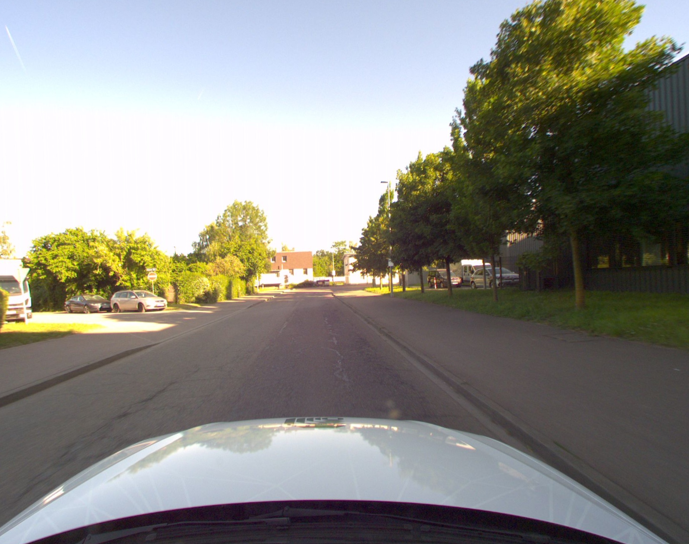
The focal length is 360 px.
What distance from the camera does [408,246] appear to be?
19.0m

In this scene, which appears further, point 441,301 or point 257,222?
point 257,222

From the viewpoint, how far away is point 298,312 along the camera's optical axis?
60.6 feet

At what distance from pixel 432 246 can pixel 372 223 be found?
17.5 m

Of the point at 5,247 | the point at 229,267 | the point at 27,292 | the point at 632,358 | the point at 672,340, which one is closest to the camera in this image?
the point at 632,358

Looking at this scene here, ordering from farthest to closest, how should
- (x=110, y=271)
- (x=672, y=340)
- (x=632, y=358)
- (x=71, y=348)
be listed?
(x=110, y=271)
(x=71, y=348)
(x=672, y=340)
(x=632, y=358)

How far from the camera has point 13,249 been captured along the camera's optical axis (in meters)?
41.6

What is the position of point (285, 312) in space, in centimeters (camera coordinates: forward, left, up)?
(1849, 314, -207)

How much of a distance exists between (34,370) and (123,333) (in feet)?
20.6

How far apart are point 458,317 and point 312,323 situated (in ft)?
16.6

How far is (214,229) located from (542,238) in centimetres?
5124

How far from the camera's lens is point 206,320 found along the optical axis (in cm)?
1639

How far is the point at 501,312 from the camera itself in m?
12.6

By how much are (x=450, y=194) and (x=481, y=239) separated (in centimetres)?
242

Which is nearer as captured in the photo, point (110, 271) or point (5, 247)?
point (110, 271)

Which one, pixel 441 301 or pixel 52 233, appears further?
pixel 52 233

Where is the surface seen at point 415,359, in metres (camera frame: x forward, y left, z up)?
(7.24, -1.35, -1.70)

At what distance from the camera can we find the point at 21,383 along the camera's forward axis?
5.49 meters

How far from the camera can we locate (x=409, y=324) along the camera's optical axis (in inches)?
449

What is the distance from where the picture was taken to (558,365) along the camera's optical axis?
5849mm

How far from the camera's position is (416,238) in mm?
18491

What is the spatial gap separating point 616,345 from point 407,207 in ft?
41.6

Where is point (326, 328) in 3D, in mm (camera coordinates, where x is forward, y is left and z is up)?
(11888, 662, -1845)
